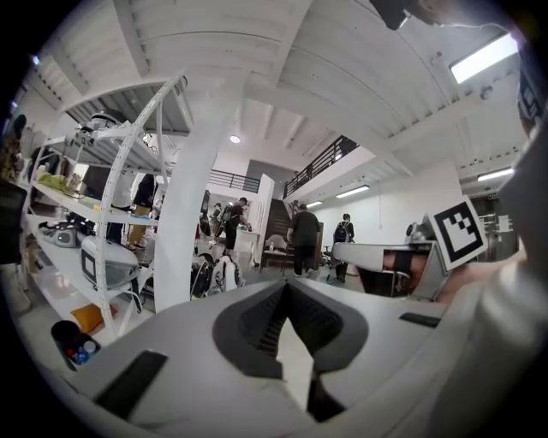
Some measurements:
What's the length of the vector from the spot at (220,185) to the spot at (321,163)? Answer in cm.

roughly 430.1 centimetres

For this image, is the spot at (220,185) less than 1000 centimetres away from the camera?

yes

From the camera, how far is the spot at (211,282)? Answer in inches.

The depth is 39.9 inches.

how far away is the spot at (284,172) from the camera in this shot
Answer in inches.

I'd estimate 254.3 inches.

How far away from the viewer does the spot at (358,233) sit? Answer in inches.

The spot at (358,233) sits about 122.8 inches away.

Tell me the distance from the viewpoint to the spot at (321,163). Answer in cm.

Maybe 373.8 centimetres.

